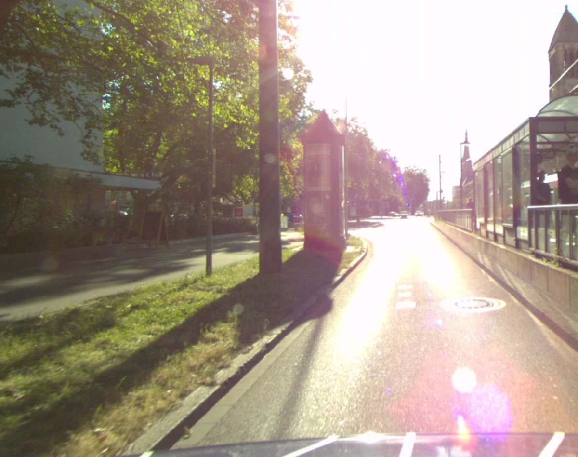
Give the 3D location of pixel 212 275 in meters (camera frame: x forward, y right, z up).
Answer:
(10.81, -1.50, -1.06)

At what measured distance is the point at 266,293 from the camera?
29.1ft

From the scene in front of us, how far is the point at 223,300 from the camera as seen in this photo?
8480 millimetres

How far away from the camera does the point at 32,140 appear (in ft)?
70.9

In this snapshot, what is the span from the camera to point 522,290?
6.85m

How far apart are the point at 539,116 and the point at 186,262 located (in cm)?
1031

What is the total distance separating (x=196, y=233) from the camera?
847 inches

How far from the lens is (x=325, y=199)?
53.5 feet

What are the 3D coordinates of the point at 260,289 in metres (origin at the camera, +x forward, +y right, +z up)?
(9.18, -0.40, -1.20)

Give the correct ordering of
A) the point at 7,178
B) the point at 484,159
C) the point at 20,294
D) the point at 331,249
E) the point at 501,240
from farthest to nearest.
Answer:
the point at 331,249, the point at 484,159, the point at 7,178, the point at 501,240, the point at 20,294

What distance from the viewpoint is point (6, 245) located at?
12426 mm

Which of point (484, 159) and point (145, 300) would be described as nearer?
point (145, 300)

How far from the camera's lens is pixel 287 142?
35.0 m

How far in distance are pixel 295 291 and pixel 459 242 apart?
420 inches

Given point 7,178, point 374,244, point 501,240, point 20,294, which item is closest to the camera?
point 20,294

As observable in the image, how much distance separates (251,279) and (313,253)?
5.18m

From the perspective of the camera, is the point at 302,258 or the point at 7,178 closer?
the point at 7,178

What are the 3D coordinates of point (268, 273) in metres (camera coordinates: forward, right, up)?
(10.44, -0.29, -0.99)

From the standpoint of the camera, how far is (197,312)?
726 cm

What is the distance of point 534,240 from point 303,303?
4.30m

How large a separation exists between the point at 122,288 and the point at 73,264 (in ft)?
13.5

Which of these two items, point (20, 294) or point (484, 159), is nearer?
point (20, 294)

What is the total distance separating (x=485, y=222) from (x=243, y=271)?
7.48 m
